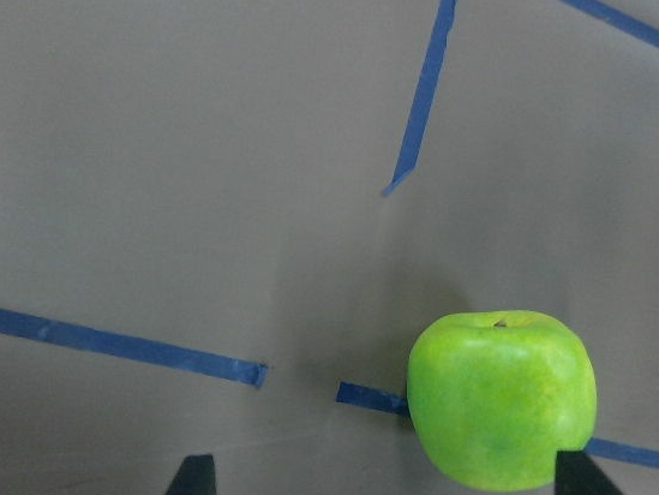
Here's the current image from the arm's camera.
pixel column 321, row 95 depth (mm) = 267
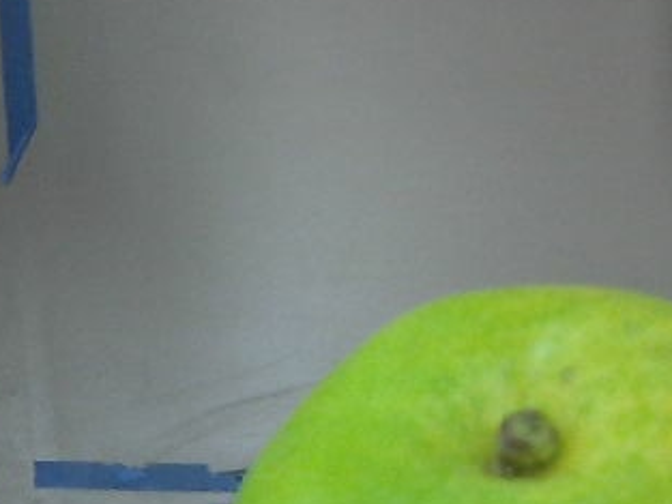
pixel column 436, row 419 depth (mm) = 137
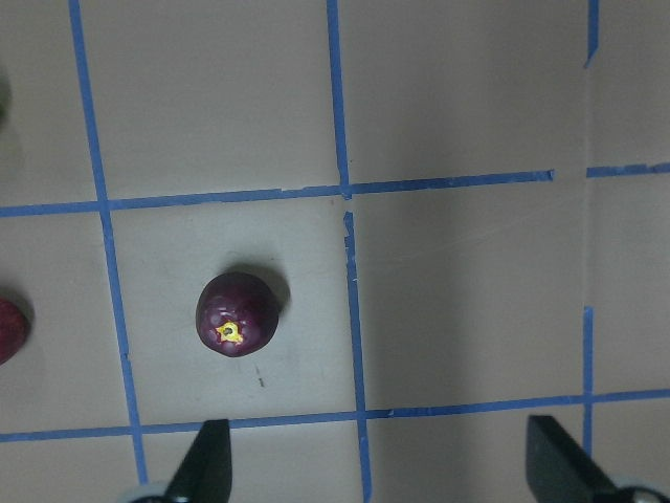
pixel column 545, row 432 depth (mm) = 132
